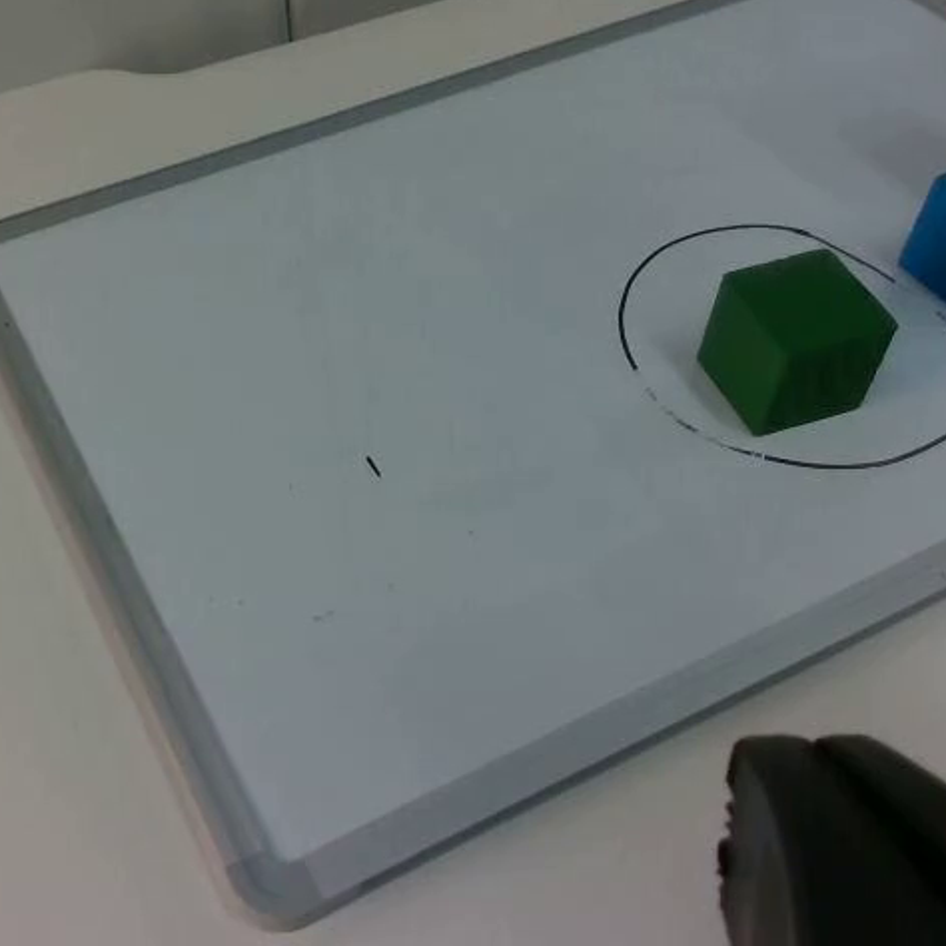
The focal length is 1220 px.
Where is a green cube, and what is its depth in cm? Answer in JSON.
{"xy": [797, 336], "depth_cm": 47.8}
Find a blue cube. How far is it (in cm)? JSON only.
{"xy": [927, 246], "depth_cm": 56.0}
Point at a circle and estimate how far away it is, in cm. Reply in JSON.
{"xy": [905, 418], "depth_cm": 51.4}
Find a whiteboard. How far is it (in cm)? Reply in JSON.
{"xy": [438, 531], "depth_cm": 48.5}
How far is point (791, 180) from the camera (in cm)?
62.2
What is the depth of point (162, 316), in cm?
57.5
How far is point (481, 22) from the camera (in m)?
0.75
